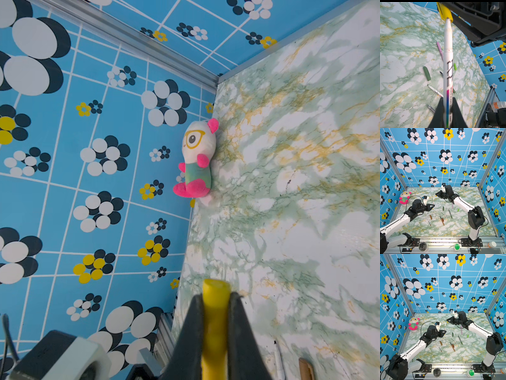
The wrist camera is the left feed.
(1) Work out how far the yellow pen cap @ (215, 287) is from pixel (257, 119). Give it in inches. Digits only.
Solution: 16.3
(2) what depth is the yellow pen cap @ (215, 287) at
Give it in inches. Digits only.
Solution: 3.4
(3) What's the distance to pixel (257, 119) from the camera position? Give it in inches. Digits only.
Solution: 17.1
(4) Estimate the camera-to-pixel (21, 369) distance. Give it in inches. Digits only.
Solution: 5.7
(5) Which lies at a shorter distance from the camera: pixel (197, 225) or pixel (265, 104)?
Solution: pixel (265, 104)
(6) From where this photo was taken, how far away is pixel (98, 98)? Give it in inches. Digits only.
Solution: 22.3
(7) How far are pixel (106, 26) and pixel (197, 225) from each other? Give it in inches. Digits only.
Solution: 20.7
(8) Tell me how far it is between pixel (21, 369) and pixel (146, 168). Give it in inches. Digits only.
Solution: 20.6
